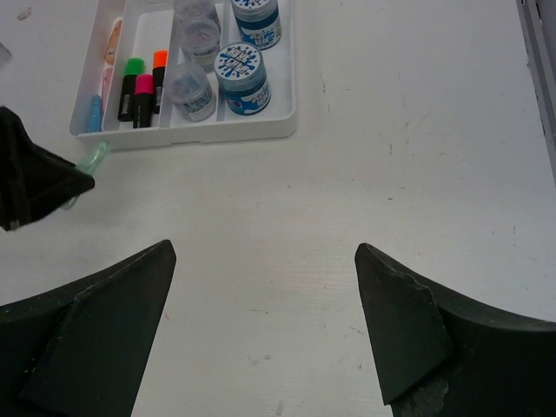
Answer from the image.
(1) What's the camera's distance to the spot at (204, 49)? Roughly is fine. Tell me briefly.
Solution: Depth: 47 cm.
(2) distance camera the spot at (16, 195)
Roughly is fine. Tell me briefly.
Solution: Close to 28 cm.
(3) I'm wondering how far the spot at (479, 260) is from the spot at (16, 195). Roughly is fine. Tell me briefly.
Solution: About 46 cm, straight-line.
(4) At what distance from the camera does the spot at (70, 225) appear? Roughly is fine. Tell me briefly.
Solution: 46 cm from the camera.
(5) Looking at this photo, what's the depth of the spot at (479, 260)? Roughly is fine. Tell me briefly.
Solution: Around 38 cm.
